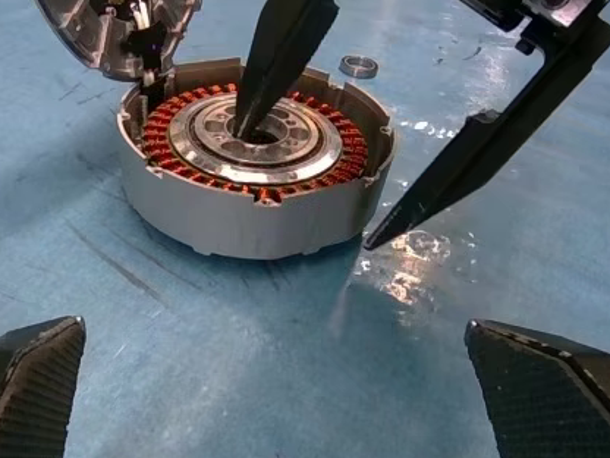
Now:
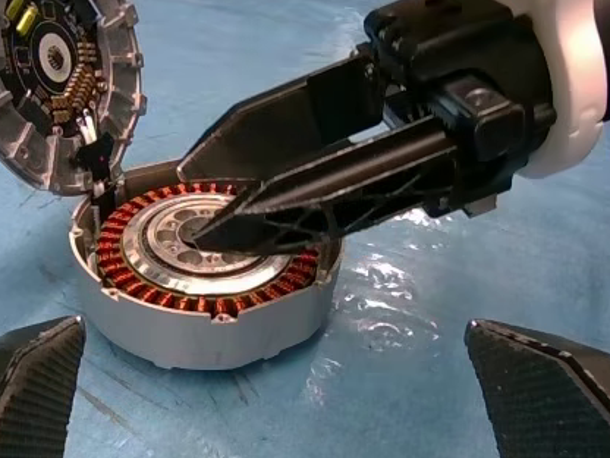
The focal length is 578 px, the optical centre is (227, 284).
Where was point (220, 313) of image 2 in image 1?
[264, 198]
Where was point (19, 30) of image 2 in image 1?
out of view
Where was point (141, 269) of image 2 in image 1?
[187, 156]
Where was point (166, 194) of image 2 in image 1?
[215, 91]
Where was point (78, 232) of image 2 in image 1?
[125, 116]
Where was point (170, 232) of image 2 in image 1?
[219, 123]
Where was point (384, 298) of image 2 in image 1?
hidden
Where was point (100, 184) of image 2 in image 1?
[150, 73]
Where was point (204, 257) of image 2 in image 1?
[249, 149]
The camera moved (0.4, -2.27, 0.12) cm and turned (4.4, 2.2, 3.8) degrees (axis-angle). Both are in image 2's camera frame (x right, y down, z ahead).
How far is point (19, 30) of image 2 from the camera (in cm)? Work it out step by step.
Match in image 1: out of view, so can't triangulate
Depth ≈ 17.6 cm
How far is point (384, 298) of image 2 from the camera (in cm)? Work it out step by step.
Match in image 1: hidden, so can't triangulate
Depth ≈ 22.4 cm
